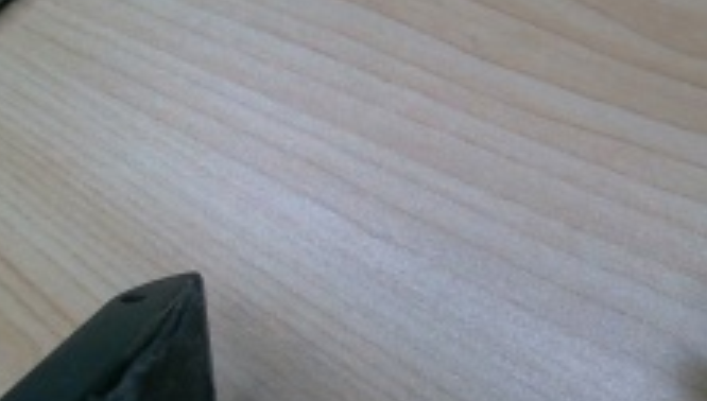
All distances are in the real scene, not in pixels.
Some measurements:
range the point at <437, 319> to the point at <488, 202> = 0.9 inches.
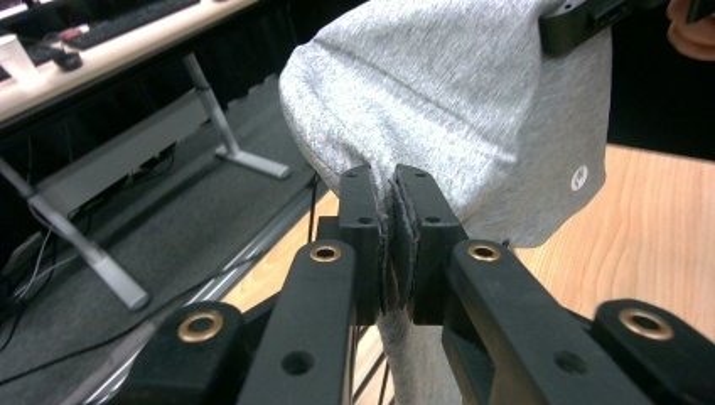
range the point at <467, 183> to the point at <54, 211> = 62.4 inches.
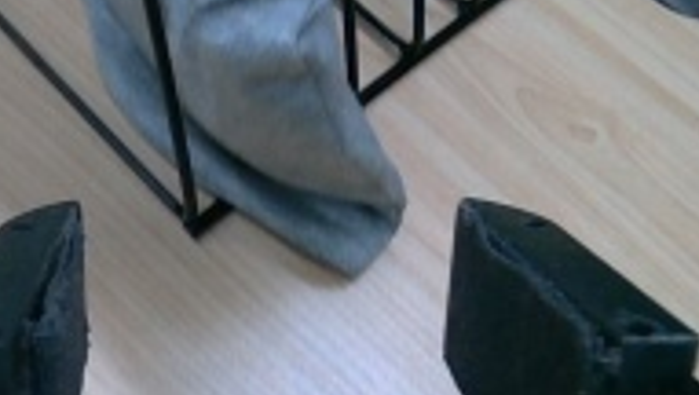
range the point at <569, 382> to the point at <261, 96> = 4.3 inches.
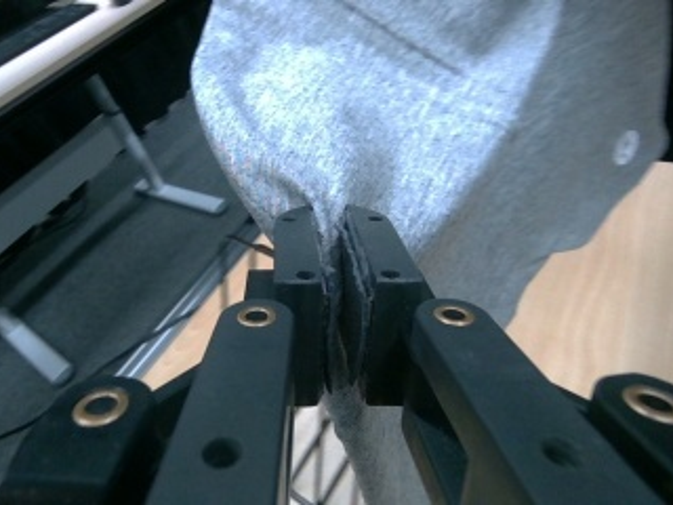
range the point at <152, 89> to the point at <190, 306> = 51.1 inches.
